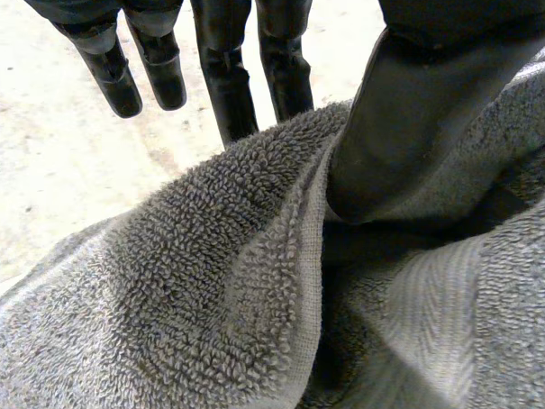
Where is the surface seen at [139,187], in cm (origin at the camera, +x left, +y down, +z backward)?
(25.2, -3.2, -66.9)

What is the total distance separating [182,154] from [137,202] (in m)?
0.125

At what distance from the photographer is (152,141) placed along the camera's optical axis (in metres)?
0.668

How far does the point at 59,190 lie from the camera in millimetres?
617

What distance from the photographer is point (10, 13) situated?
1.841 feet

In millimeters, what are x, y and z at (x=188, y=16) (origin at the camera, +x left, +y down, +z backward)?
(157, -352, -662)

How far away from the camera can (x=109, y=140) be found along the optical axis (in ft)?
2.096

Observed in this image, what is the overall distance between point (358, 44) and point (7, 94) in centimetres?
69.9

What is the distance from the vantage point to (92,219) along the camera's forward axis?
2.114 ft

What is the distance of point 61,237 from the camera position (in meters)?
0.628

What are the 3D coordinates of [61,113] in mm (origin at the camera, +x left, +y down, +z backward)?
(360, -157, -604)

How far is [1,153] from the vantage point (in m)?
0.578

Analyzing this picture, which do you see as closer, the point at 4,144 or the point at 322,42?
the point at 4,144

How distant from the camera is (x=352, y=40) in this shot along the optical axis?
0.810m

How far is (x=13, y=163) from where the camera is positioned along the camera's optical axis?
58.7 cm

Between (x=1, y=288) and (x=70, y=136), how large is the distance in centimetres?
27.5

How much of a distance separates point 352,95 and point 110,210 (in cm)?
58.3

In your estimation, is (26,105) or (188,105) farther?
(188,105)

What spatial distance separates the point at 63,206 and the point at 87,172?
0.073m

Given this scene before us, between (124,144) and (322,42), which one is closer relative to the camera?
(124,144)

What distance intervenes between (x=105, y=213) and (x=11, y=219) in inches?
5.73
